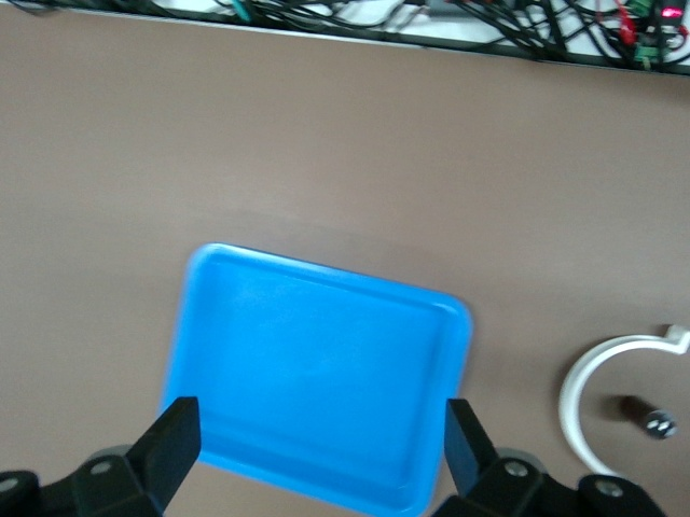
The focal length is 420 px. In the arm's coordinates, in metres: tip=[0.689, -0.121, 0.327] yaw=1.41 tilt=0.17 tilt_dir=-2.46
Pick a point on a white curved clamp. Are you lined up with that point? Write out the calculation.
White curved clamp: at (574, 390)
Spot straight below the gripper: (376, 322)
Gap right in the picture: about 0.211 m
Gap up in the picture: about -0.072 m
Picture right, in the arm's axes = (cos(yaw), sin(yaw)) = (cos(1.41), sin(1.41)) = (0.160, 0.987)
Picture up, in the arm's axes = (-sin(yaw), cos(yaw)) = (-0.987, 0.160)
Move = gap right * picture right + gap up * picture up = 0.211 * (0.160, 0.987) + (-0.072) * (-0.987, 0.160) = (0.105, 0.197) m
Goal = tip + move = (0.689, -0.121) + (0.105, 0.197) = (0.794, 0.076) m
Distance to move = sqrt(0.105^2 + 0.197^2) = 0.223 m
Lined up (within 0.02 m)? 0.223 >= 0.02, so no
